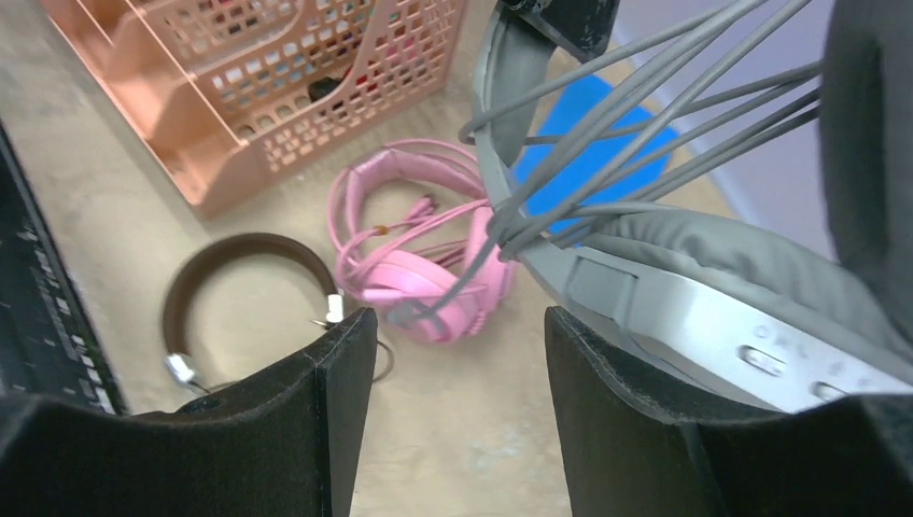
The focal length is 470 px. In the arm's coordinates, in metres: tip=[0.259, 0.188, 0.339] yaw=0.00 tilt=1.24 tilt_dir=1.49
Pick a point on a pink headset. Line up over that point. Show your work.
Pink headset: at (397, 279)
Going straight down, the gripper lands at: (390, 390)
Error right in the picture ~ -0.005 m
Error up in the picture ~ 0.083 m
Picture right, in the arm's axes = (cos(yaw), sin(yaw)) = (cos(0.00), sin(0.00)) = (1.000, 0.000)
Picture up, in the arm's axes = (-sin(yaw), cos(yaw)) = (0.000, 1.000)
Move = error right * picture right + error up * picture up = -0.005 * (1.000, 0.000) + 0.083 * (0.000, 1.000) = (-0.005, 0.083) m
New position = tip + move = (0.259, 0.188) + (-0.005, 0.083) = (0.254, 0.271) m
Length of the move = sqrt((-0.005)**2 + 0.083**2) = 0.083 m
Lined up before moving (within 0.02 m)? 0.083 >= 0.02, so no
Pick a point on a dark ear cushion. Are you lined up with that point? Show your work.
Dark ear cushion: at (867, 85)
Going straight down, the gripper lands at: (390, 390)
Error right in the picture ~ 0.103 m
Error up in the picture ~ 0.056 m
Picture right, in the arm's axes = (cos(yaw), sin(yaw)) = (cos(0.00), sin(0.00)) = (1.000, 0.000)
Picture up, in the arm's axes = (-sin(yaw), cos(yaw)) = (0.000, 1.000)
Move = error right * picture right + error up * picture up = 0.103 * (1.000, 0.000) + 0.056 * (0.000, 1.000) = (0.103, 0.056) m
New position = tip + move = (0.259, 0.188) + (0.103, 0.056) = (0.362, 0.244) m
Length of the move = sqrt(0.103**2 + 0.056**2) = 0.117 m
Lined up (within 0.02 m)? 0.117 >= 0.02, so no
